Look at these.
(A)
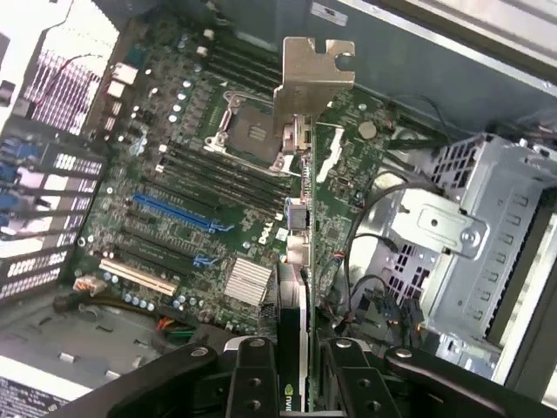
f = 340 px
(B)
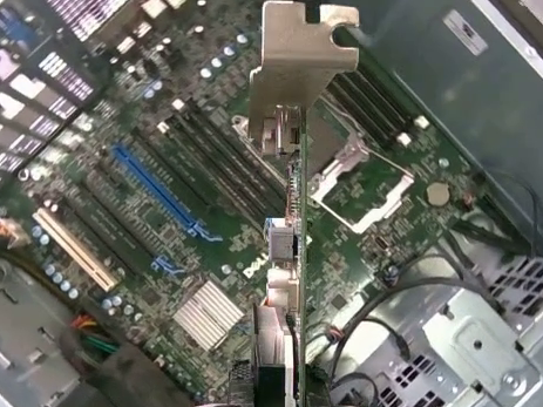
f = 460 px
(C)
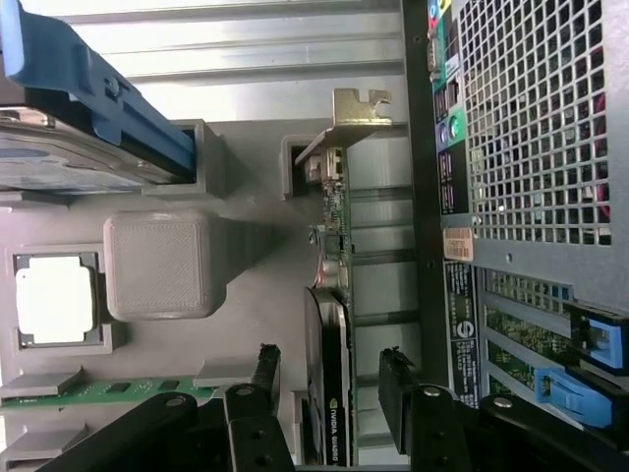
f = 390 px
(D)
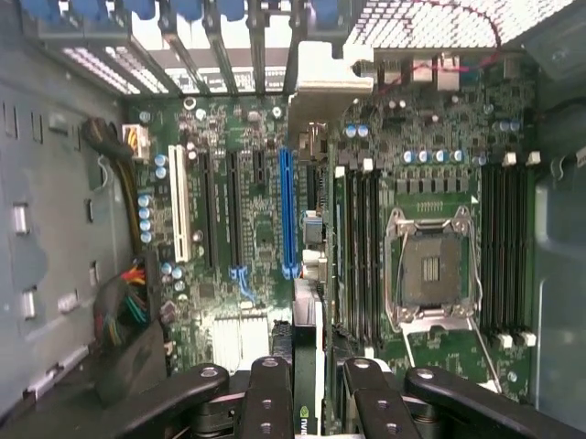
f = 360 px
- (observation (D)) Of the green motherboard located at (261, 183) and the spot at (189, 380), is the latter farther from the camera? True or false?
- False.
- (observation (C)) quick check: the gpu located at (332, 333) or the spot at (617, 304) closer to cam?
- The spot at (617, 304).
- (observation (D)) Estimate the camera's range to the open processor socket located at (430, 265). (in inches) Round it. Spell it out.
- Twelve inches.
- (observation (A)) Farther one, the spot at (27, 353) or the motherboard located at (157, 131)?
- The motherboard located at (157, 131).
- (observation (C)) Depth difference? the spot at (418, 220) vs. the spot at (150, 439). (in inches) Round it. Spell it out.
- Six inches.
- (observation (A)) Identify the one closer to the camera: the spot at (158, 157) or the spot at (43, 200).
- The spot at (43, 200).
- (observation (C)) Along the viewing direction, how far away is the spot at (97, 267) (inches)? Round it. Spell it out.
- Nine inches.
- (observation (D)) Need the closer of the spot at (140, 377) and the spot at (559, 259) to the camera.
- The spot at (140, 377).
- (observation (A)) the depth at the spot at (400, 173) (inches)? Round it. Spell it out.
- Sixteen inches.
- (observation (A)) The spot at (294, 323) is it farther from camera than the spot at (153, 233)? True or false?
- False.
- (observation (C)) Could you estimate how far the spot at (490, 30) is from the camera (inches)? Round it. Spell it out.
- Six inches.
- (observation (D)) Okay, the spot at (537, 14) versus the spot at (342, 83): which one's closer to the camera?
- The spot at (342, 83).
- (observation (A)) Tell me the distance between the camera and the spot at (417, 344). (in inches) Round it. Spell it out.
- Twelve inches.
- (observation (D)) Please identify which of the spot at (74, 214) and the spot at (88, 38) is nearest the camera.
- The spot at (88, 38).
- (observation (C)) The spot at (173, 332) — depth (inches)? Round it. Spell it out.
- Nine inches.
